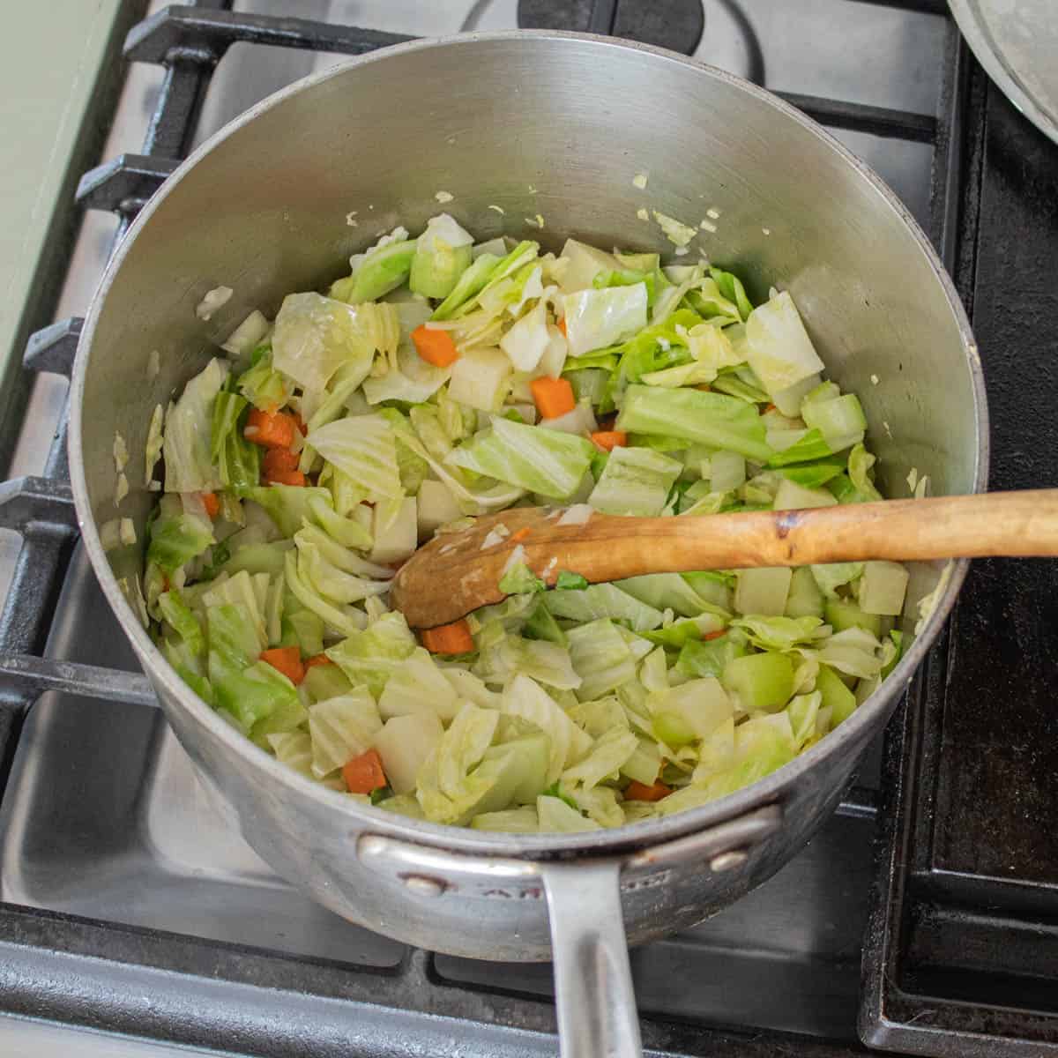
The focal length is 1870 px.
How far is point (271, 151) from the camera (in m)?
0.521
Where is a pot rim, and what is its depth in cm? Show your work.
Position in the image: (475, 836)
Edge pixels: (69, 449), (957, 588)
Size in pixels = sqrt((957 - 69)^2 + (588 - 449)^2) = 899 px
Physical size ≈ 20.5 cm
Distance from the camera = focal length * physical size / size in pixels = 1870 * 20.5 / 899 = 42.6 cm
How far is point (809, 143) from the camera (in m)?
0.507
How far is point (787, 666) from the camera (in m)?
0.525
